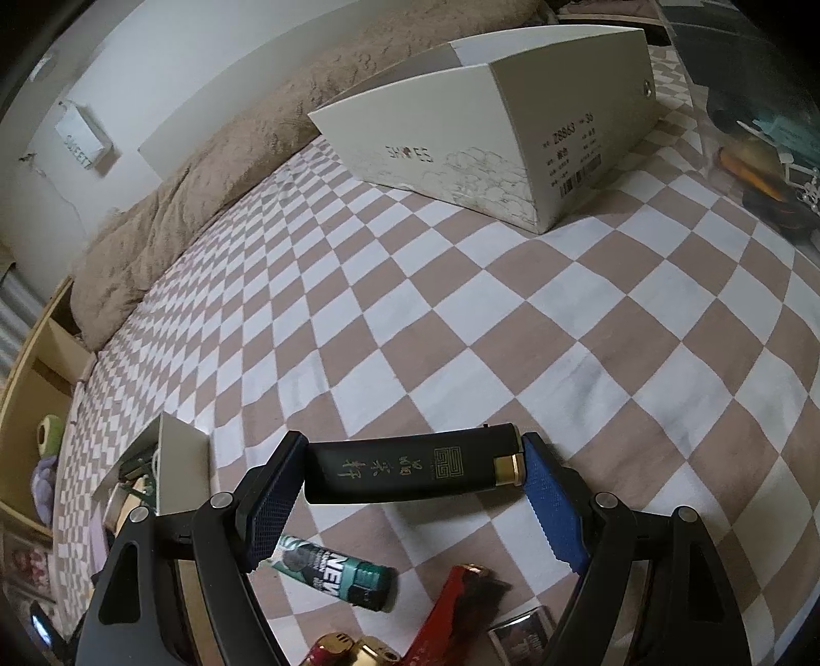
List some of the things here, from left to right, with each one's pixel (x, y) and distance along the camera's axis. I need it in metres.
white open box: [183, 479]; 0.171 m
green and white tube: [353, 580]; 0.110 m

